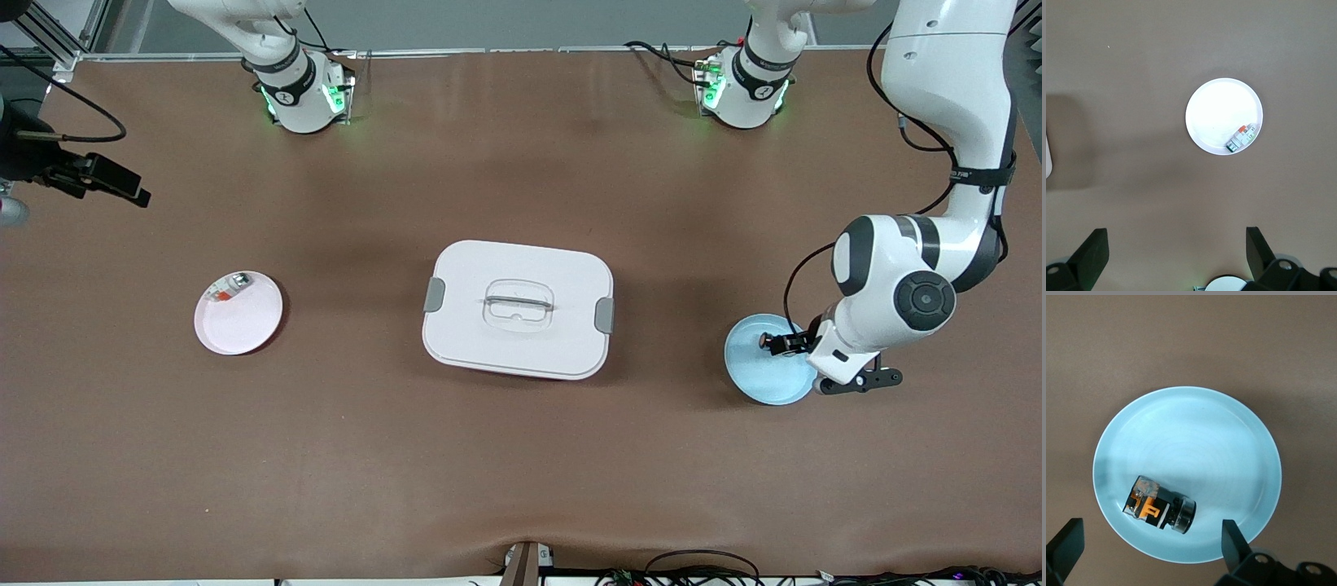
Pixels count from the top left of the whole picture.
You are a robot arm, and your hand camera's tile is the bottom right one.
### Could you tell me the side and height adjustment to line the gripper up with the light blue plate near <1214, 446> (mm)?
Right 58 mm, up 53 mm.

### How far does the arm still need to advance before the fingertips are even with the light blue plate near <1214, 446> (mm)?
77 mm.

